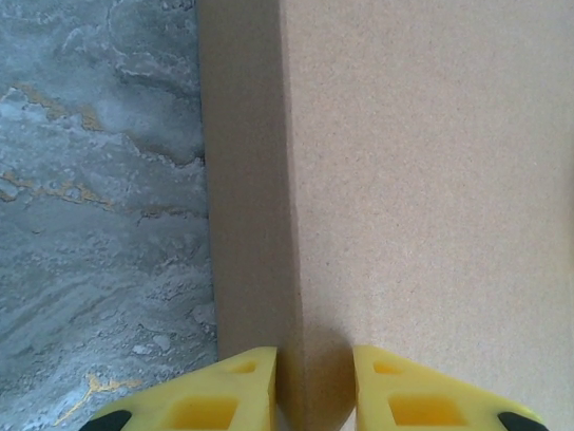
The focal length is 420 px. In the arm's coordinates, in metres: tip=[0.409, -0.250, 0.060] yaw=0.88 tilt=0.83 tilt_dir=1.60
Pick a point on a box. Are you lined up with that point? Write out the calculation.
Box: pixel (401, 109)
Where the gripper would land if lowered vertically: (312, 371)
Offset right in the picture ≈ 0.030 m
Offset up in the picture ≈ 0.065 m
Picture right, in the arm's axes = (cos(yaw), sin(yaw)) = (cos(0.88), sin(0.88)) = (0.637, 0.771)
Picture up, in the arm's axes = (-sin(yaw), cos(yaw)) = (-0.771, 0.637)
Move = offset right * picture right + offset up * picture up = 0.030 * (0.637, 0.771) + 0.065 * (-0.771, 0.637) = (-0.031, 0.065) m
Target = tip + move = (0.409, -0.250) + (-0.031, 0.065) = (0.378, -0.185) m
Distance to move = sqrt((-0.031)^2 + 0.065^2) = 0.072 m
Lined up (within 0.02 m)? 0.072 >= 0.02, so no
